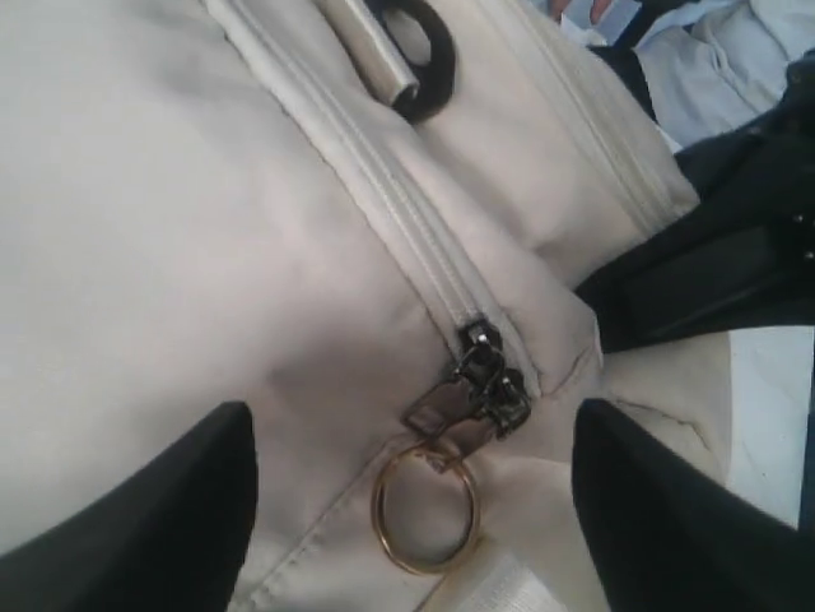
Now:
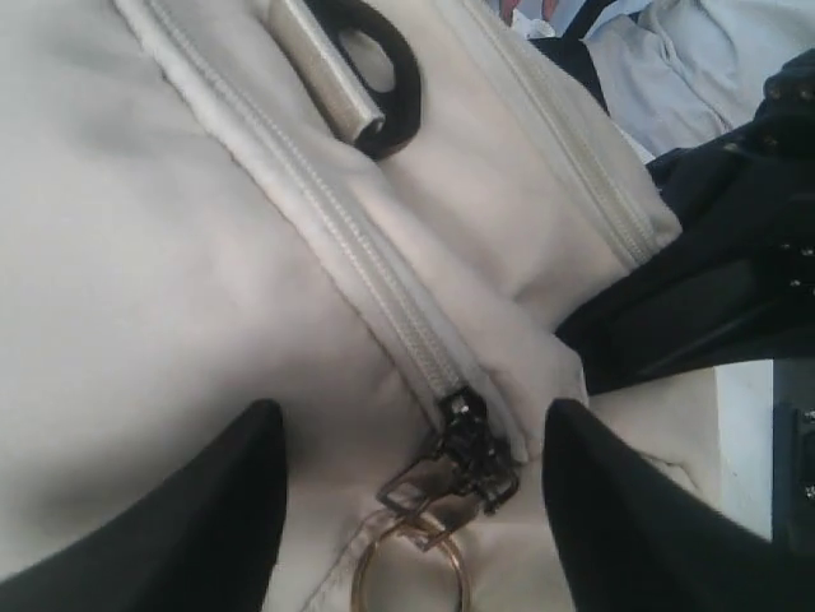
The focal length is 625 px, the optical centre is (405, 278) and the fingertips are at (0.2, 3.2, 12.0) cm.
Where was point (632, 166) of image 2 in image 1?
[654, 141]
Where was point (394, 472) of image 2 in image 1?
[415, 396]
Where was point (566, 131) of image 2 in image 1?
[591, 107]
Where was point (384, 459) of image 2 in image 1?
[406, 387]
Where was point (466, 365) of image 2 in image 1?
[485, 301]
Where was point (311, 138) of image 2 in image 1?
[353, 97]
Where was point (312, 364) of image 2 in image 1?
[344, 290]
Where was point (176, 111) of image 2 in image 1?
[235, 66]
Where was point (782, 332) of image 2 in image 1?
[795, 301]
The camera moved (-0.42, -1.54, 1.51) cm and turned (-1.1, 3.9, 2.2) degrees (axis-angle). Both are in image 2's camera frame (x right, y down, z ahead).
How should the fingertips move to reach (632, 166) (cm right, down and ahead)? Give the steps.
Same point in image 1: (654, 141)
Lens distortion: small
Corrected for the turn = (654, 141) rotated by (1.1, -3.9, -2.2) degrees = (601, 123)
Shift in y = 123 − 166 = -43 px
Pixels from centre = 123 − 278 = -155 px
Depth = (focal length × move down − pixels from centre × move ahead) / shift = (625 × (-1.54) − (-155) × 1.51) / (-43) = (-962.5 − (-234.05)) / (-43) = -728.45 / (-43) = 16.9 cm
Right of the camera = (x − centre x) × depth / focal length = (632 − 405) × 16.9 / 625 = 6.1 cm
Down from the camera = (y − centre y) × depth / focal length = (166 − 278) × 16.9 / 625 = -3.0 cm
Offset = (right, down, depth) − fingertips = (6.1, -3.0, 16.9) − (0.2, 3.2, 12.0) = (5.9, -6.2, 4.9) cm
Would the fingertips close on that exact spot? no
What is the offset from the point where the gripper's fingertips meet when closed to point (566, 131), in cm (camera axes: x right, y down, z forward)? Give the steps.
Same point in image 1: (591, 107)
Lens distortion: small
Corrected for the turn = (591, 107) rotated by (1.1, -3.9, -2.2) degrees = (540, 91)
Shift in y = 91 − 131 = -40 px
Pixels from centre = 91 − 278 = -187 px
Depth = (focal length × move down − pixels from centre × move ahead) / shift = (625 × (-1.54) − (-187) × 1.51) / (-40) = (-962.5 − (-282.37)) / (-40) = -680.13 / (-40) = 17.0 cm
Right of the camera = (x − centre x) × depth / focal length = (566 − 405) × 17.0 / 625 = 4.4 cm
Down from the camera = (y − centre y) × depth / focal length = (131 − 278) × 17.0 / 625 = -4.0 cm
Offset = (right, down, depth) − fingertips = (4.4, -4.0, 17.0) − (0.2, 3.2, 12.0) = (4.2, -7.2, 5.0) cm
Would the fingertips close on that exact spot? no
